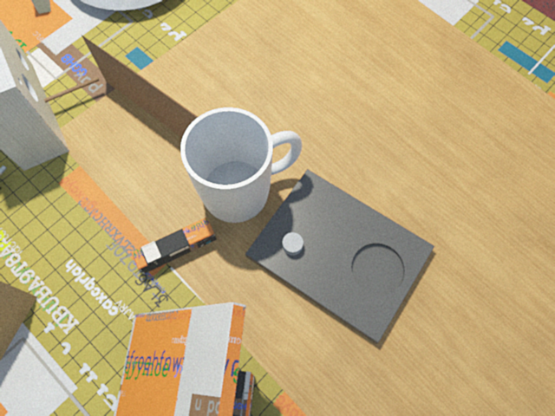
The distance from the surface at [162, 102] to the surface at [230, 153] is 7.5 centimetres.
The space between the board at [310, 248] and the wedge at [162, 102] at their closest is 8.8 centimetres.
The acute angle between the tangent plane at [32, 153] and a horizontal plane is 90 degrees.
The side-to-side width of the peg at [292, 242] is 1.7 centimetres.
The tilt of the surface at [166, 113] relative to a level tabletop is 90 degrees.
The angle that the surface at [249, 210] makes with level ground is 86 degrees.
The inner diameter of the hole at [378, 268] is 4.6 centimetres.
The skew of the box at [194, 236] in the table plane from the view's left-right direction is 27 degrees.
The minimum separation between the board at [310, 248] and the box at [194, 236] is 3.1 centimetres.
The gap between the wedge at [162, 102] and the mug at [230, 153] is 1.3 centimetres.
